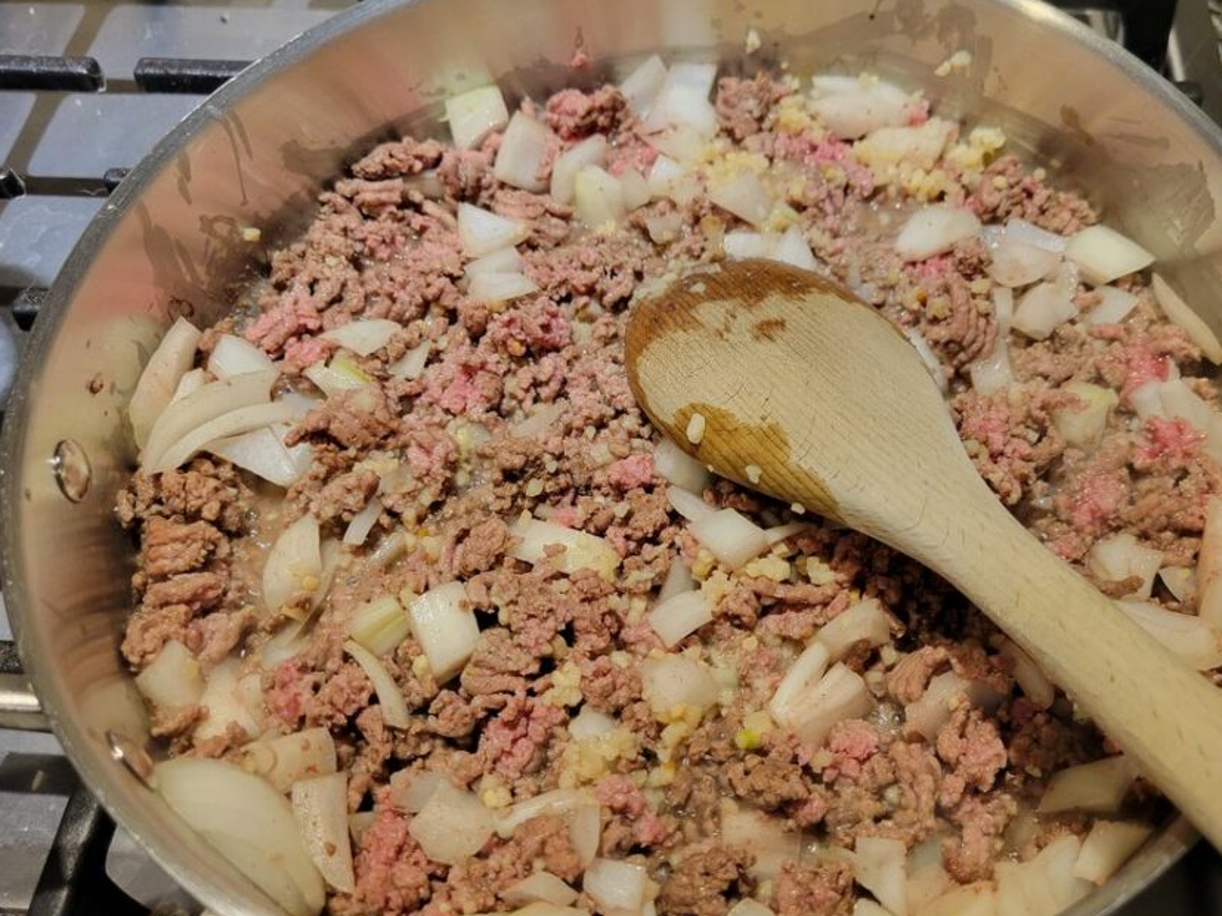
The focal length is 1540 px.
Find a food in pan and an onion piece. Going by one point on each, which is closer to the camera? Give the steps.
Food in pan: at (644, 603), depth ~ 35.6 cm
Onion piece: at (248, 814), depth ~ 31.5 cm
Compare the depths: 31.5 < 35.6
Answer: onion piece
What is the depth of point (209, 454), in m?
0.369
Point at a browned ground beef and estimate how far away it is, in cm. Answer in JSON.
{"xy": [602, 483], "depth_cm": 37.0}
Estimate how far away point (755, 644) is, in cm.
35.1
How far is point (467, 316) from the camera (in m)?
0.393
